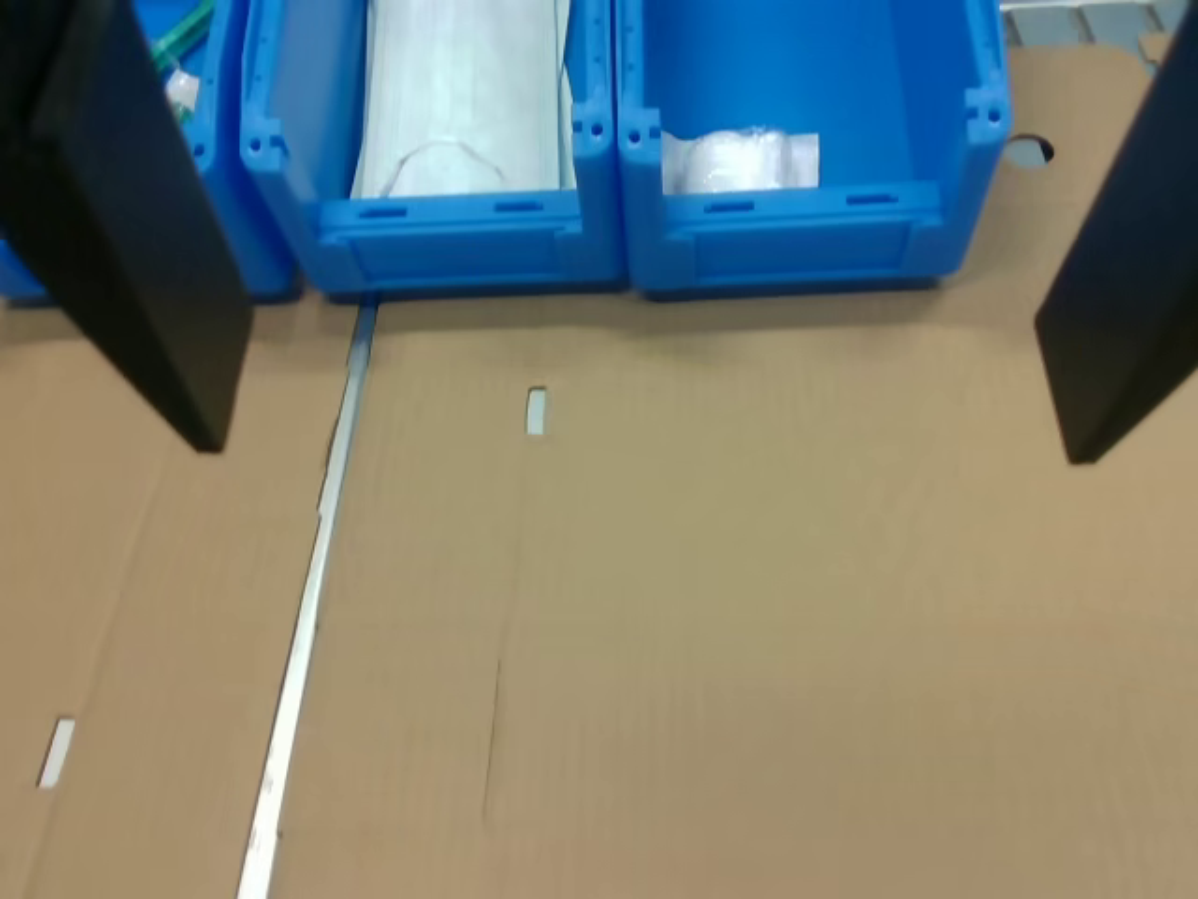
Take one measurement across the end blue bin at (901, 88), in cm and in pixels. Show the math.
Actual size ≈ 14.6 cm
Edges: (620, 146), (1004, 146)
Size in pixels = 1004 - 620 = 384 px
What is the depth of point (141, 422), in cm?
52.3
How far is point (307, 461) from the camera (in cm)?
50.5
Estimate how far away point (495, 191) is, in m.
0.510
